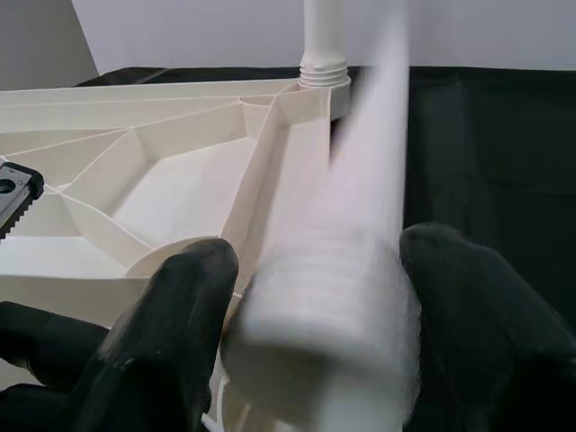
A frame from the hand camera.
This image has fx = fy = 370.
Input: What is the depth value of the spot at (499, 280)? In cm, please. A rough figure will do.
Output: 7 centimeters
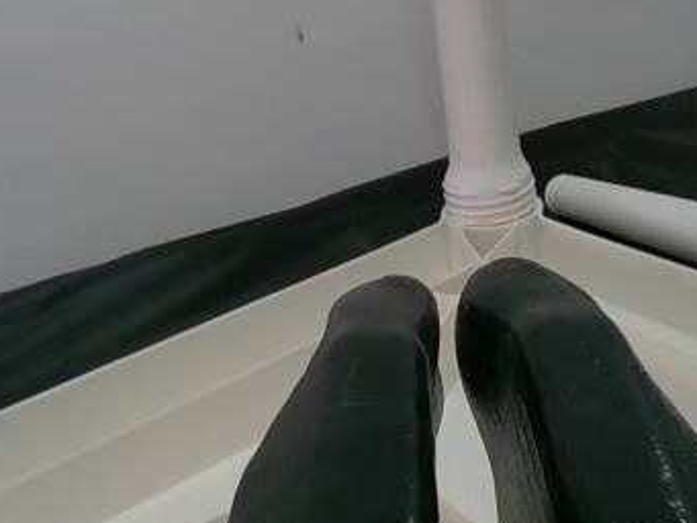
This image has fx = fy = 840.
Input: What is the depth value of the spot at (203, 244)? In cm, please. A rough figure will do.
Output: 54 centimeters
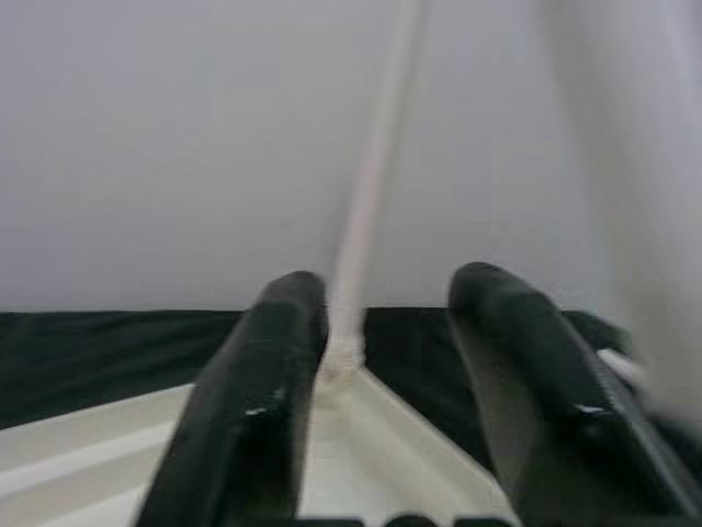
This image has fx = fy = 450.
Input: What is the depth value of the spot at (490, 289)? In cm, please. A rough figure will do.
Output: 8 centimeters
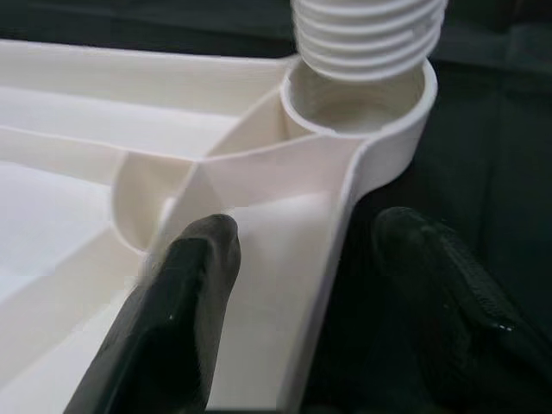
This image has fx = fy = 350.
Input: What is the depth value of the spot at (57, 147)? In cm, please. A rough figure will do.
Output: 18 centimeters
